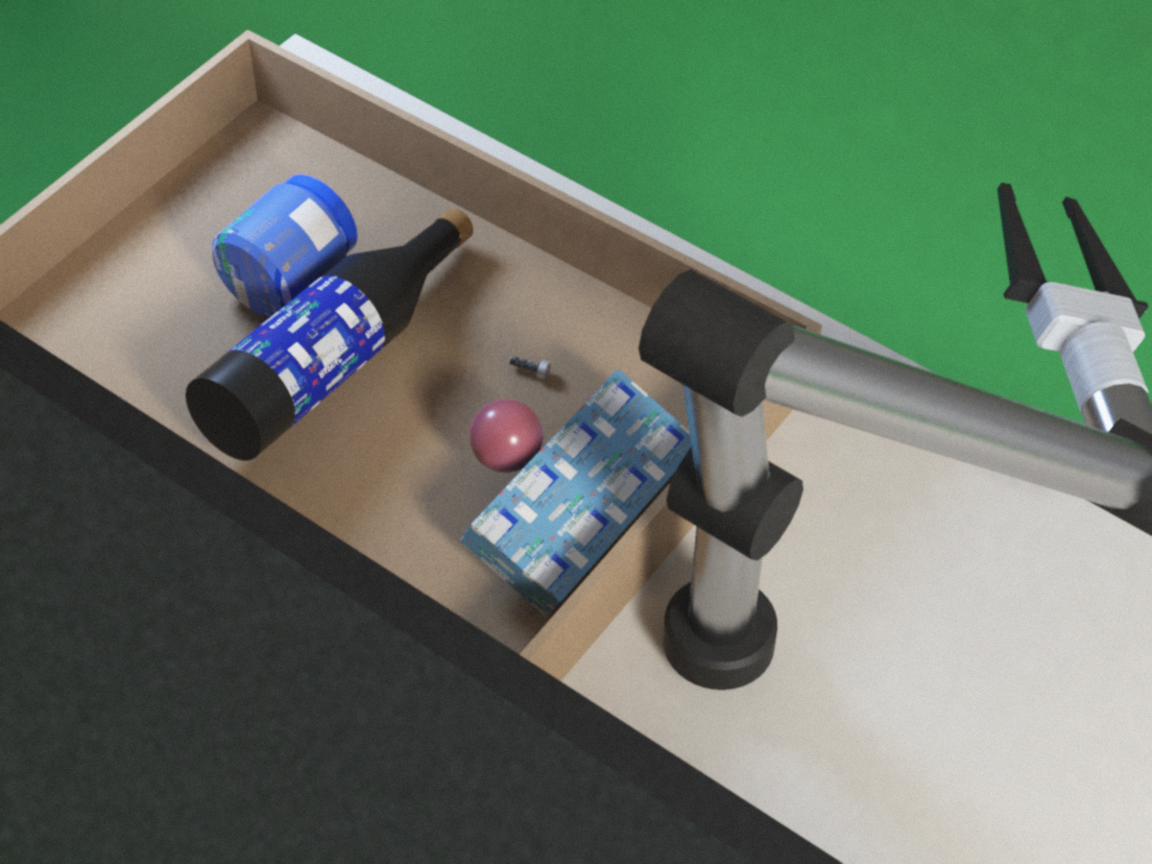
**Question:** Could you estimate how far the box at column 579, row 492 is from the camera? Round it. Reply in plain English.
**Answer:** Its depth is about 155 cm.

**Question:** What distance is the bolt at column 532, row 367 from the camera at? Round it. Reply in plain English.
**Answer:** Around 168 cm.

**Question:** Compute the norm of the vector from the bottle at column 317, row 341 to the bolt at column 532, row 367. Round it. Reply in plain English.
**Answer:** It comes to 18 cm.

